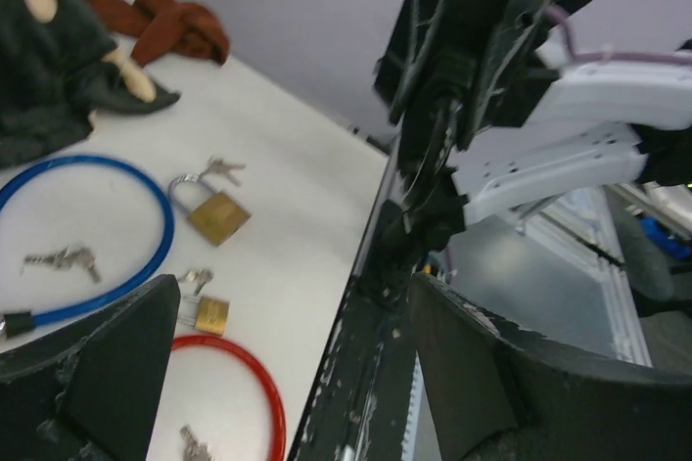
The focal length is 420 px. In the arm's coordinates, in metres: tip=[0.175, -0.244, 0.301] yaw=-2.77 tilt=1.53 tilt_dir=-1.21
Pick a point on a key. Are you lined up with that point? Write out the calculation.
Key: pixel (218, 167)
Where the gripper would land if lowered vertically: (163, 438)
Gap right in the image: about 0.011 m
Gap up in the image: about 0.334 m
Image right, in the arm's axes = (cos(yaw), sin(yaw)) = (cos(-2.77), sin(-2.77)) = (-0.932, -0.363)
Image up, in the arm's axes = (-sin(yaw), cos(yaw)) = (0.363, -0.932)
Move = gap right * image right + gap up * image up = 0.011 * (-0.932, -0.363) + 0.334 * (0.363, -0.932) = (0.111, -0.315) m
New position = tip + move = (0.175, -0.244) + (0.111, -0.315) = (0.286, -0.559) m
Distance to move = sqrt(0.111^2 + (-0.315)^2) = 0.334 m
Lined up (within 0.02 m)? 0.334 >= 0.02, so no
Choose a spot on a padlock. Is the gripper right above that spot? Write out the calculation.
Padlock: pixel (218, 216)
Where the gripper would land if lowered vertically: (163, 438)
Gap right in the image: about 0.019 m
Gap up in the image: about 0.245 m
Image right, in the arm's axes = (cos(yaw), sin(yaw)) = (cos(-2.77), sin(-2.77)) = (-0.932, -0.363)
Image up, in the arm's axes = (-sin(yaw), cos(yaw)) = (0.363, -0.932)
Move = gap right * image right + gap up * image up = 0.019 * (-0.932, -0.363) + 0.245 * (0.363, -0.932) = (0.071, -0.235) m
New position = tip + move = (0.175, -0.244) + (0.071, -0.235) = (0.246, -0.479) m
Distance to move = sqrt(0.071^2 + (-0.235)^2) = 0.245 m
Lined up (within 0.02 m)? 0.245 >= 0.02, so no
